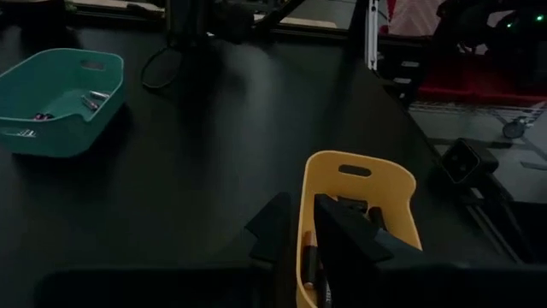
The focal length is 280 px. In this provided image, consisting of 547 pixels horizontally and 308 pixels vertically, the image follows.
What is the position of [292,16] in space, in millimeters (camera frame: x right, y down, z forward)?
(47, -376, 743)

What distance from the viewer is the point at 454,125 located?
2.017 meters

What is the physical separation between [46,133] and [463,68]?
244.9cm

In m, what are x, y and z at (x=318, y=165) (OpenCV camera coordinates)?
(0.043, 0.009, 0.279)

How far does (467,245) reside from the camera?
28.6 centimetres

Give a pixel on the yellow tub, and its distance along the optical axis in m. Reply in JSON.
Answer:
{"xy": [363, 185], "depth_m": 0.293}

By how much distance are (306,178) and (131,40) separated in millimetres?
496

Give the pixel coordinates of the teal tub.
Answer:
(51, 111)

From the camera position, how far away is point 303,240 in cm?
24.8

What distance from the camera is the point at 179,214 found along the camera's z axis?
0.895 ft

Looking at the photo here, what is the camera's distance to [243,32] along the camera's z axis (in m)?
0.483

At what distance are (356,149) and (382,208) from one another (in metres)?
0.115

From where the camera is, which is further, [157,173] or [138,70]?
[138,70]

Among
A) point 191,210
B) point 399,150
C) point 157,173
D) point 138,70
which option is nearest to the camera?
point 191,210

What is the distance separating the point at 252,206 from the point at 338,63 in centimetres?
41.4

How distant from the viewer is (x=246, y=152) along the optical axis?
1.145ft

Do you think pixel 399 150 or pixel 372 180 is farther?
pixel 399 150

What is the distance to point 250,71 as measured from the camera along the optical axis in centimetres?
50.9

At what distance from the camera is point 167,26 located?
1.200 feet
